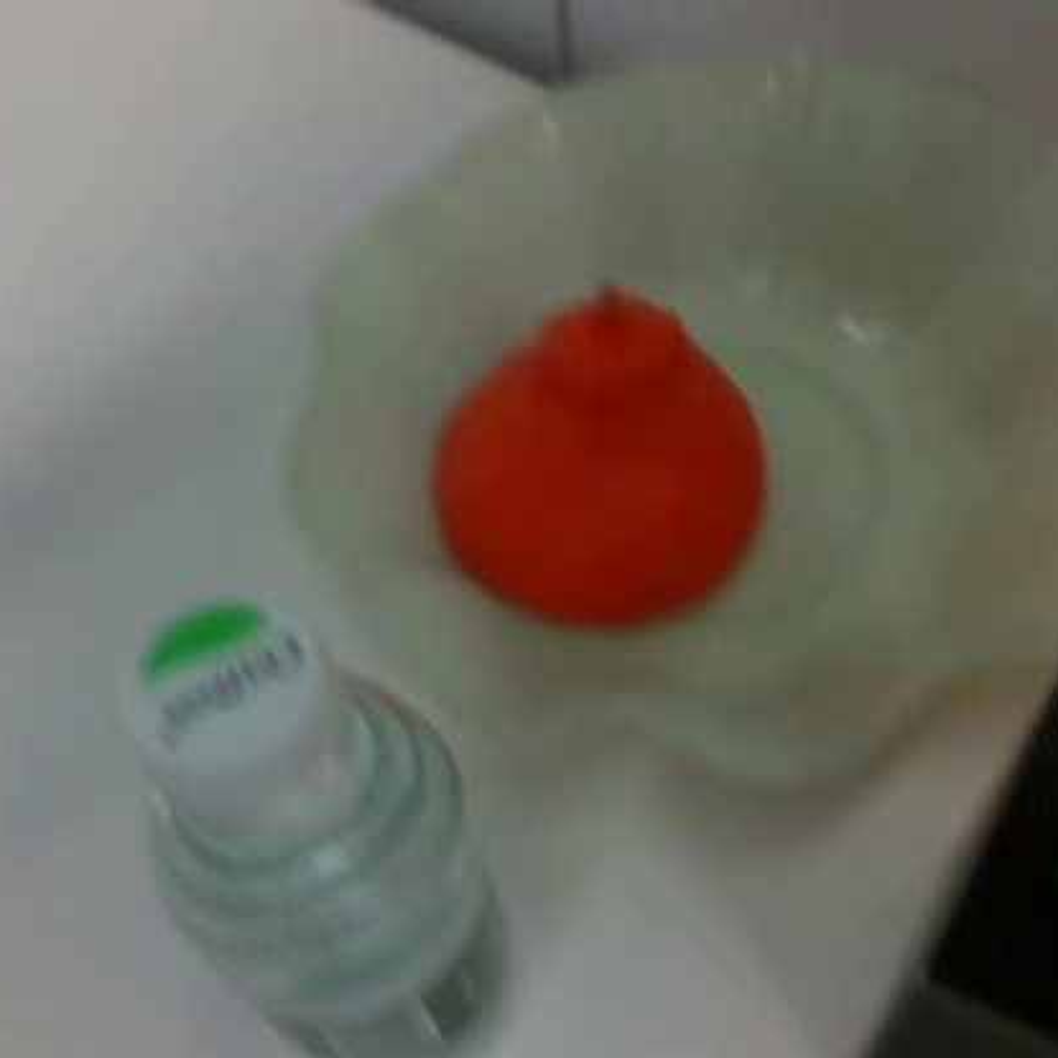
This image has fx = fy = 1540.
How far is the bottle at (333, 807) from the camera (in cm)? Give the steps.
Actual size: about 5.7 cm
Edge pixels: (200, 949), (421, 716)
Size in the image = sqrt((421 - 200)^2 + (949 - 716)^2) = 321 px
Distance = focal length * actual size / size in the image = 1540 * 5.7 / 321 = 27.3 cm
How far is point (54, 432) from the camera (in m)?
0.475
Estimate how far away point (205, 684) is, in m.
0.233
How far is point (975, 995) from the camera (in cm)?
25.0
